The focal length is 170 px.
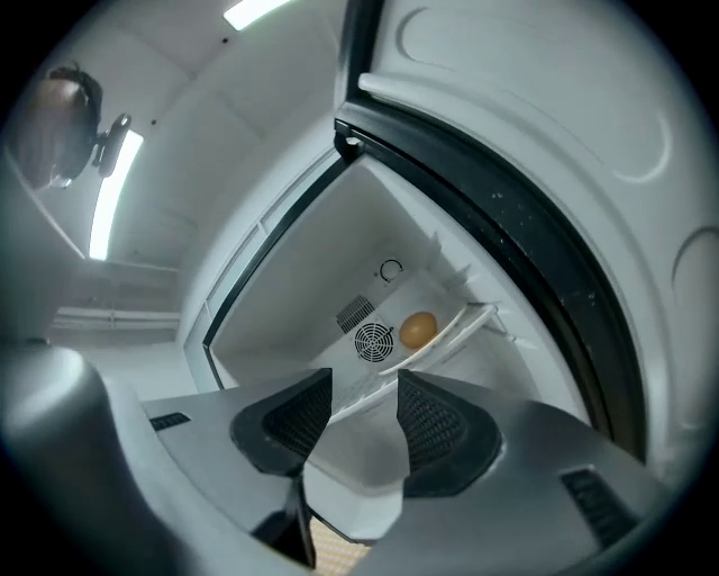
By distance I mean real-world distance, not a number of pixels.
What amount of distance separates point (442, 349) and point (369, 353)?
0.209m

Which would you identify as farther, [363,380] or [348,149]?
[363,380]

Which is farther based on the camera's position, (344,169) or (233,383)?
(233,383)

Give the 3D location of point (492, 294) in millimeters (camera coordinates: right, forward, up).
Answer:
(110, 120, -6)

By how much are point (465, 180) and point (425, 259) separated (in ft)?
0.557

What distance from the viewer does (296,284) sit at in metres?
0.252

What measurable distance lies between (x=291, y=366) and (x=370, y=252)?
29.6cm

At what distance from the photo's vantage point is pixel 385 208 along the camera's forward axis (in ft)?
0.640

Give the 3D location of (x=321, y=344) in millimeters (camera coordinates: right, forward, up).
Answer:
(-88, 375, -134)

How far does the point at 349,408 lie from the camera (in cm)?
17.2

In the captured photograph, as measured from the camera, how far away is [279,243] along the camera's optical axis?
0.583ft

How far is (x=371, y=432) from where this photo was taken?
31.9cm

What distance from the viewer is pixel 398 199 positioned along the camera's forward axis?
150 mm

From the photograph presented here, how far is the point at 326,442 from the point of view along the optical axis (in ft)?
0.830

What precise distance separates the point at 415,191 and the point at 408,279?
212mm

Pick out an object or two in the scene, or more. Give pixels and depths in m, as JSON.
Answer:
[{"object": "egg", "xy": [418, 330], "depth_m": 0.198}]

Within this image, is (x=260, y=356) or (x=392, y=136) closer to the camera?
(x=392, y=136)

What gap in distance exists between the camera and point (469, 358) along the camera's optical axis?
273mm
